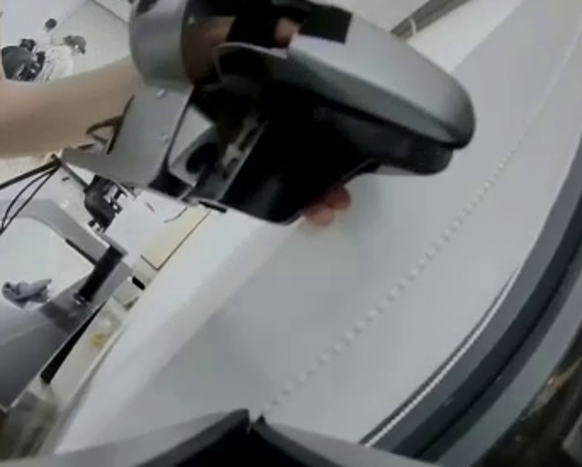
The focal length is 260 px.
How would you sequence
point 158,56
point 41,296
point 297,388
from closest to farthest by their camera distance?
point 158,56 → point 297,388 → point 41,296

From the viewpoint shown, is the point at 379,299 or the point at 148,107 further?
the point at 379,299

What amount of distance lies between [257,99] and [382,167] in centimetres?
7.7

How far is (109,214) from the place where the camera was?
6.321ft

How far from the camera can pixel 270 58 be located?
113 millimetres

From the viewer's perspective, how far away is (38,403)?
600mm

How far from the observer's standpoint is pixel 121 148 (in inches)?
4.29

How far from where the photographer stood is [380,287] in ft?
0.668

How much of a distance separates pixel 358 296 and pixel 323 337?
4.3 cm

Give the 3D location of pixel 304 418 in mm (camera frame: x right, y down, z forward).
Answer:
(18, 167, 197)

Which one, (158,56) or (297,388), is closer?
(158,56)

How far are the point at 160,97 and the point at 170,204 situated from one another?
5.022 feet

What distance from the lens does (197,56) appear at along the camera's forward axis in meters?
0.110

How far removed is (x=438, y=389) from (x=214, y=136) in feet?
1.001

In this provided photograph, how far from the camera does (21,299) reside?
422 mm

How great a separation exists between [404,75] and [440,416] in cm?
30.1

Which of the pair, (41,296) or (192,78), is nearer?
(192,78)

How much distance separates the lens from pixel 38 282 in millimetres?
505

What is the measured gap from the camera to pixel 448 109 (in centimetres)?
10.7

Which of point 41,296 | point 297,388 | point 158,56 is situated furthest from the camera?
point 41,296

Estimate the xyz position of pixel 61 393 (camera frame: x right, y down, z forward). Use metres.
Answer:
(-1.048, 0.700, 0.735)

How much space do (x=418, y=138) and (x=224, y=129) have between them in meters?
0.100

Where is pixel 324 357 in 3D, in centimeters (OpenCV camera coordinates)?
(3.1, 10.1, 19.5)
